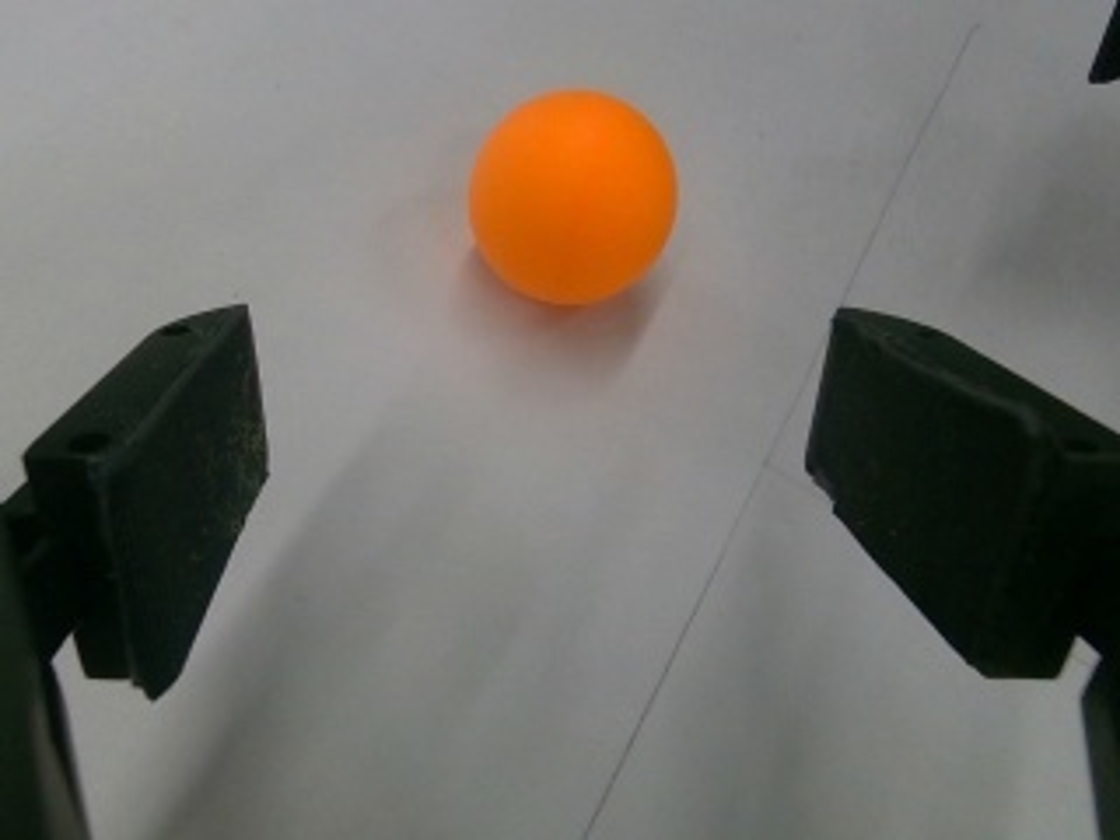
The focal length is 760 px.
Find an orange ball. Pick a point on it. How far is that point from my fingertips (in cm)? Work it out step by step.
Where the fingertips would meet: at (522, 387), depth ≈ 10.8 cm
Orange ball: at (575, 190), depth ≈ 13.0 cm
Forward = object depth - fingertip depth = 13.0 - 10.8 = 2.2 cm
Right of the fingertips ≈ 1.0 cm
Down from the fingertips ≈ -3.5 cm
Total distance = √(forward² + right² + down²) = √(2.2² + 1.0² + (-3.5)²) = 4.3 cm
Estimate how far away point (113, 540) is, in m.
0.071
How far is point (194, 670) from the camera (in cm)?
11.7
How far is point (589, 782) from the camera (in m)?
0.120
